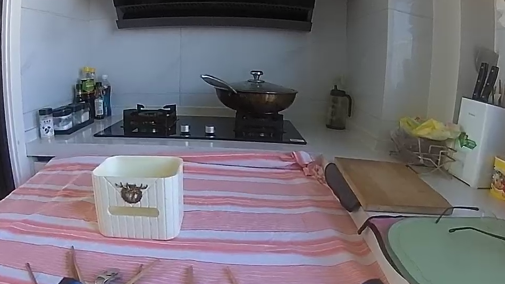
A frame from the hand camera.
### Against the box at column 139, row 192, is the green board at column 478, row 276 positioned right or left in this shot?
(A) right
(B) left
A

### To end up at the wooden cutting board at column 384, row 185, should the box at column 139, row 192 be nudged left or right?
(A) right
(B) left
A

### In the image, is the wok at column 257, row 97 up or down from the green board at column 478, row 276?
(A) down
(B) up
B

